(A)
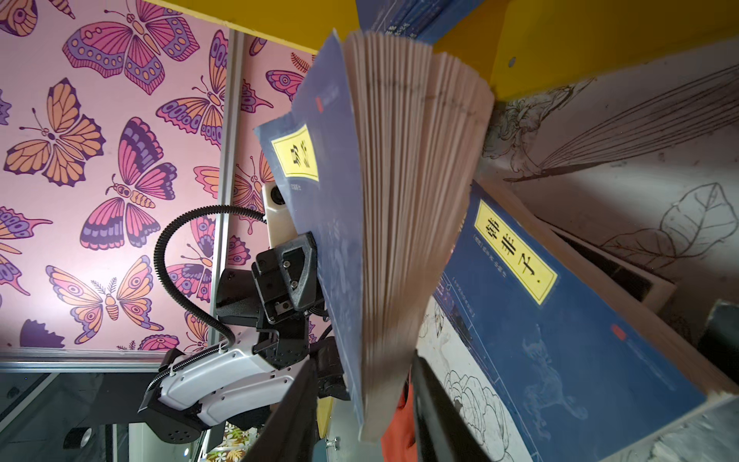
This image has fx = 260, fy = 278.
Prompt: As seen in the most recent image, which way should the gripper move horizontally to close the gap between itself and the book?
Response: Right.

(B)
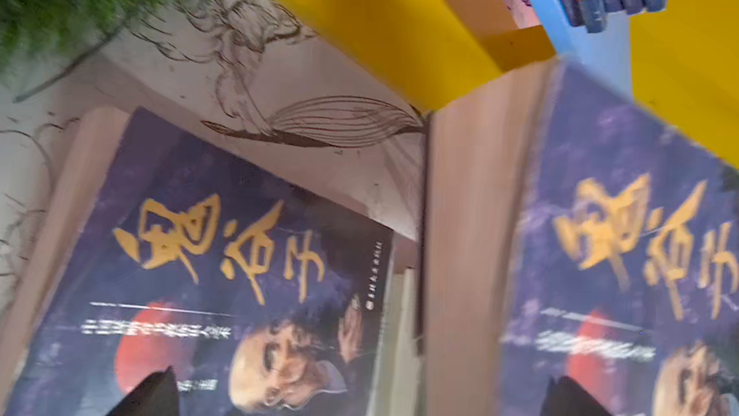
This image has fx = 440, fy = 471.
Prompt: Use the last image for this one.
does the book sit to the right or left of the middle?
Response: Left.

